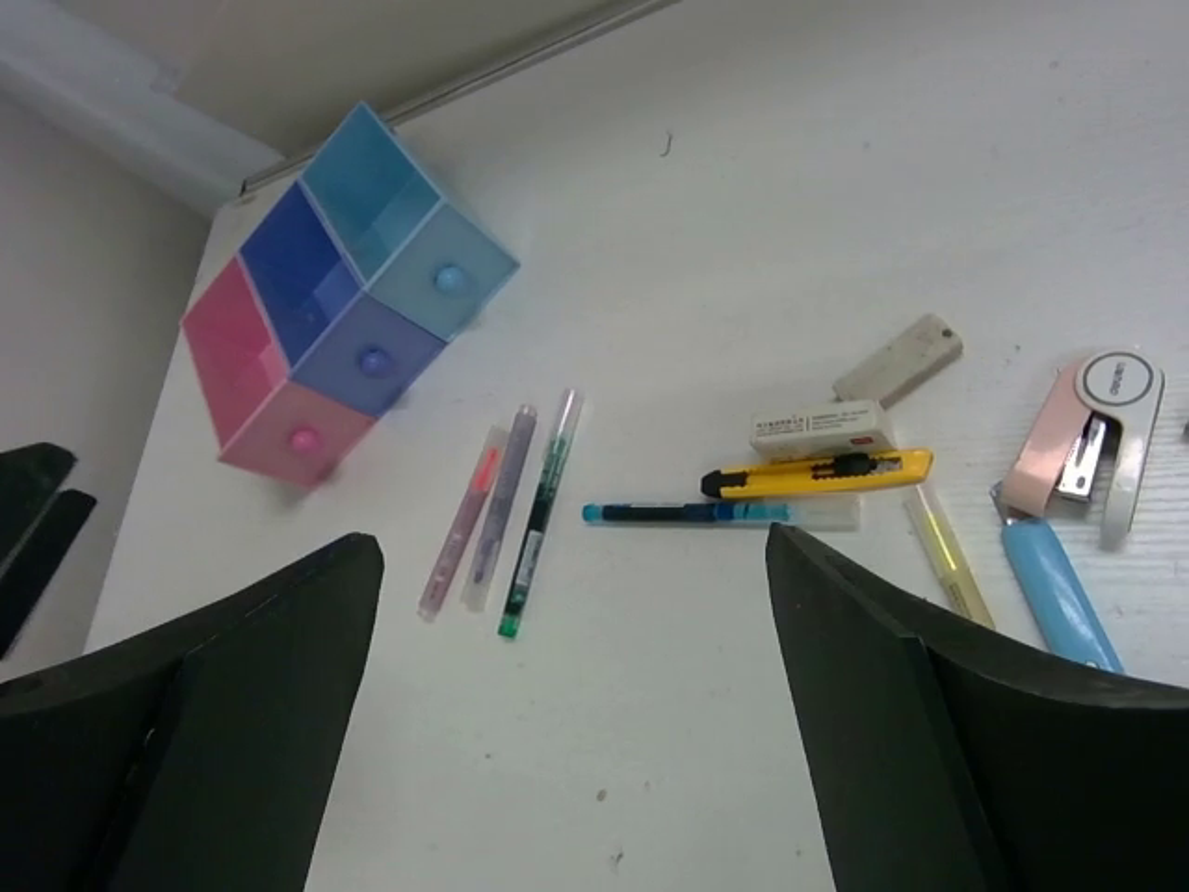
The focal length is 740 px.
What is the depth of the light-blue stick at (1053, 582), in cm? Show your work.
Actual size ~ 1.8 cm
Opposite edges: (1026, 596), (1074, 572)
Size in pixels = sqrt((1074 - 1026)**2 + (596 - 572)**2) = 54 px
Distance = focal length * actual size / size in pixels = 740 * 1.8 / 54 = 24.7 cm
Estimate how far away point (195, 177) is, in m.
0.81
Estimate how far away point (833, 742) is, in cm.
11.0
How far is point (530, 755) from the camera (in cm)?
36.7
